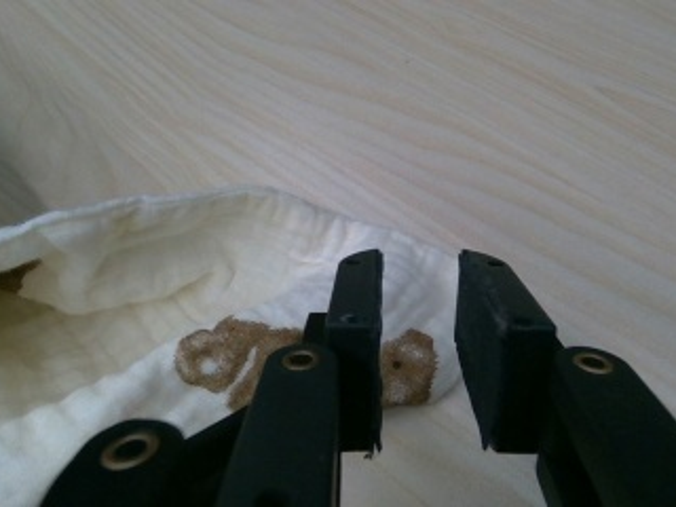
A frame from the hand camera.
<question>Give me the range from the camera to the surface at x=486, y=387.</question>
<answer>7.4 cm</answer>
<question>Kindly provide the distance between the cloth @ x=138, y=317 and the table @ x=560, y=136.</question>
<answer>18.1 cm</answer>
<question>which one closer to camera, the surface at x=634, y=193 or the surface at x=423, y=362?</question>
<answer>the surface at x=423, y=362</answer>
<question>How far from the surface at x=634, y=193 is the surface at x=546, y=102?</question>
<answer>5.6 cm</answer>
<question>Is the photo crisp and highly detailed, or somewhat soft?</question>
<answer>The photo looks somewhat soft, with limited fine detail.</answer>
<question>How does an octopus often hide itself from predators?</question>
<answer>It often changes the colour and texture of its skin to blend in with its surroundings.</answer>
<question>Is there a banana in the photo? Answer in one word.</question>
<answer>No</answer>
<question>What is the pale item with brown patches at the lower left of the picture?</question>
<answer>A piece of cloth</answer>
